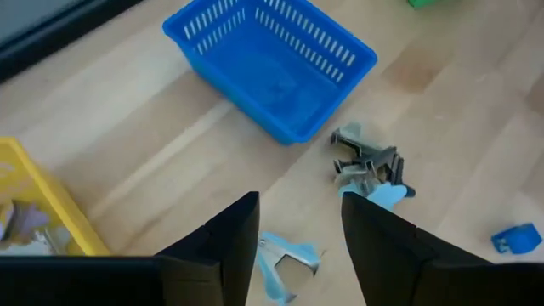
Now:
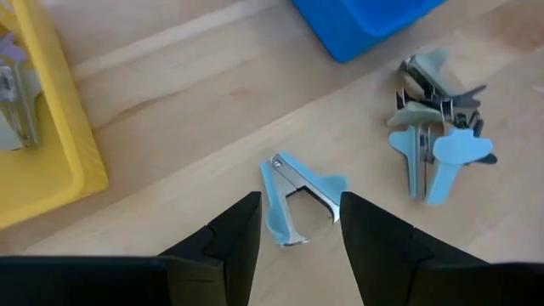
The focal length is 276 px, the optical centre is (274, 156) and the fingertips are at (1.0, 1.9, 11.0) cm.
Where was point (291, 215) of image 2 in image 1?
[282, 281]
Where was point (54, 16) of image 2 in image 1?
[59, 174]
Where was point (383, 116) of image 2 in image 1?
[330, 173]
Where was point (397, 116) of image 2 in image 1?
[338, 177]
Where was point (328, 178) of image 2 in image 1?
[301, 246]
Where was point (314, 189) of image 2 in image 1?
[293, 255]
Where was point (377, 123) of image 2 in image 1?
[327, 182]
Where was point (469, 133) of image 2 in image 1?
[387, 186]
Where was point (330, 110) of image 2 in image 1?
[289, 185]
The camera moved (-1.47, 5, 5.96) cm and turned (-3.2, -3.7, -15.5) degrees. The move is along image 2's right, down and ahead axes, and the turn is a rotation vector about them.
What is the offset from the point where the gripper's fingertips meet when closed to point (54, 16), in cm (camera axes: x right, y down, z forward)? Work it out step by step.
Same point in image 1: (59, 174)
Lens distortion: small
With the camera's turn undone = (59, 174) rotated by (3.2, 3.7, 15.5) degrees = (90, 105)
Parallax in y = 105 − 16 = 89 px
Pixels from centre = 105 − 156 = -51 px
Depth = (focal length × move down − pixels from centre × move ahead) / parallax = (276 × 5 − (-51) × 5.96) / 89 = (1380 − (-303.96)) / 89 = 1683.96 / 89 = 18.9 cm
Right of the camera ≈ -15.3 cm
Down from the camera ≈ -9.7 cm
From the fingertips = (right, down, depth) − fingertips = (-15.3, -9.7, 18.9) − (1.0, 1.9, 11.0) = (-16.3, -11.6, 7.9) cm
If I closed now, would that point be between the fingertips? no
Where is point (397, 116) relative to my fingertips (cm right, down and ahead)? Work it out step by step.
Same point in image 1: (338, 177)
Lens distortion: small
With the camera's turn undone = (338, 177) rotated by (3.2, 3.7, 15.5) degrees = (351, 181)
Parallax in y = 181 − 116 = 65 px
Pixels from centre = 181 − 156 = 25 px
Depth = (focal length × move down − pixels from centre × move ahead) / parallax = (276 × 5 − 25 × 5.96) / 65 = (1380 − 149) / 65 = 1231 / 65 = 18.9 cm
Right of the camera = (x − centre x) × depth / focal length = (397 − 274) × 18.9 / 276 = 8.4 cm
Down from the camera = (y − centre y) × depth / focal length = (116 − 156) × 18.9 / 276 = -2.7 cm
From the fingertips = (right, down, depth) − fingertips = (8.4, -2.7, 18.9) − (1.0, 1.9, 11.0) = (7.4, -4.6, 7.9) cm
If I closed now, would that point be between the fingertips? no
